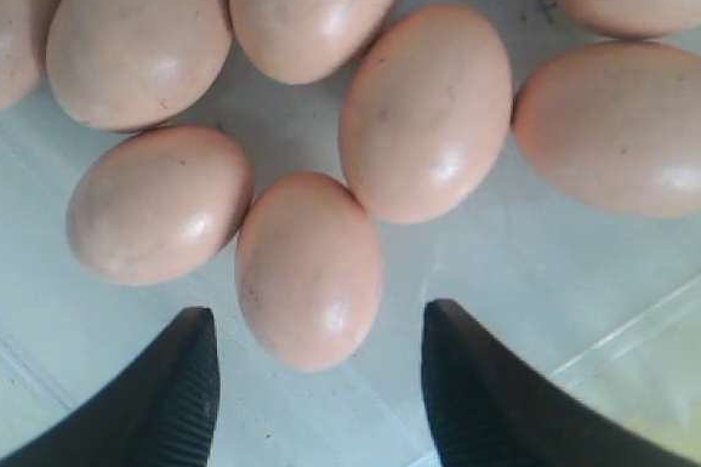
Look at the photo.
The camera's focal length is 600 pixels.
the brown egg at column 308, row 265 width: 1.6 inches
